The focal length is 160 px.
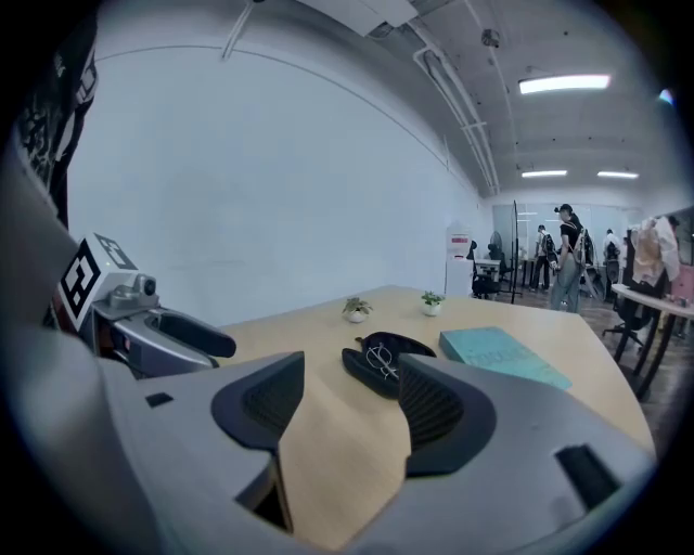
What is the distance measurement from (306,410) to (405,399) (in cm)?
21.3

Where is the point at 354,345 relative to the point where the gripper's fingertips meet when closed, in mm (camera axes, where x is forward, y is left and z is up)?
(294, -26, -132)

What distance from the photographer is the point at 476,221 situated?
3.32 metres

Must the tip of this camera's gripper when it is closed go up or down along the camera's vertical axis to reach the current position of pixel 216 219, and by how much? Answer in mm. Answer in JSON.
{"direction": "up", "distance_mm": 258}

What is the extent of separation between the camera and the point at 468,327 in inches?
16.55

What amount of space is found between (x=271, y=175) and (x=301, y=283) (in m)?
0.51

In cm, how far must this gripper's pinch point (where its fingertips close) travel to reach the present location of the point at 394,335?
28.8

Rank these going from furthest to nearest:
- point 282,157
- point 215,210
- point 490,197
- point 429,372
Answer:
1. point 490,197
2. point 282,157
3. point 215,210
4. point 429,372

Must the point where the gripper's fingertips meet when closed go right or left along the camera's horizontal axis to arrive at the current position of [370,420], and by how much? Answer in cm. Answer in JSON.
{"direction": "right", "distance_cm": 4.2}

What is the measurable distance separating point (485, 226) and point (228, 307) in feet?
18.48

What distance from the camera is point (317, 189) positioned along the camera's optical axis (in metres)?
0.76

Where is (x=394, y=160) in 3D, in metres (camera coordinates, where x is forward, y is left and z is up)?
(1.151, -0.389, 0.921)

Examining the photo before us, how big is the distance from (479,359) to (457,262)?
2.03 metres

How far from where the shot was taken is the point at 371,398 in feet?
0.76

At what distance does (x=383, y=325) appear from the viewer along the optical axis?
1.637 ft

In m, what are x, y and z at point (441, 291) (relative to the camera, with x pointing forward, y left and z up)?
(1.900, -1.212, -0.221)

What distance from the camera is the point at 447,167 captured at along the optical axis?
77.41 inches

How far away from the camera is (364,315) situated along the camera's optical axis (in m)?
0.53

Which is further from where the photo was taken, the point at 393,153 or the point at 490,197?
the point at 490,197

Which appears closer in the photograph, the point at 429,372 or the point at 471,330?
the point at 429,372

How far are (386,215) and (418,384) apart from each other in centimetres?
116.6

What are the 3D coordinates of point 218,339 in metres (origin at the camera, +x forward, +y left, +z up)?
(0.159, 0.154, -0.080)

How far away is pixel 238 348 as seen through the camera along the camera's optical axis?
372mm

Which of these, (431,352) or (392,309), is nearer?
(431,352)

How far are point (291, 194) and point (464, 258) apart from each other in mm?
2122

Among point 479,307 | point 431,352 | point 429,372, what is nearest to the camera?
point 429,372

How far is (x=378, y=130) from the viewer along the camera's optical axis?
1030 millimetres
